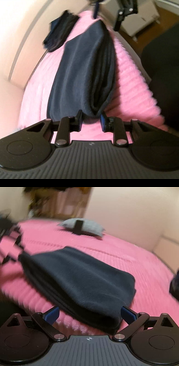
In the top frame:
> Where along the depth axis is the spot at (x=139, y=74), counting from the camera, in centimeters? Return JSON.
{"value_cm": 18.1}
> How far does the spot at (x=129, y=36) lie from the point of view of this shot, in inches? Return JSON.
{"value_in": 34.4}
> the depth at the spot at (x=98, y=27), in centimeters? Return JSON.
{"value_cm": 24.1}
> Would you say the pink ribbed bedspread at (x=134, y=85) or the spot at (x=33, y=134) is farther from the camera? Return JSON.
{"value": "pink ribbed bedspread at (x=134, y=85)"}
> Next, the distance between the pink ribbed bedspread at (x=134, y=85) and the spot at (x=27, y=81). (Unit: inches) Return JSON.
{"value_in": 60.3}
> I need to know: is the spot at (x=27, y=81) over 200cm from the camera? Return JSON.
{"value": false}
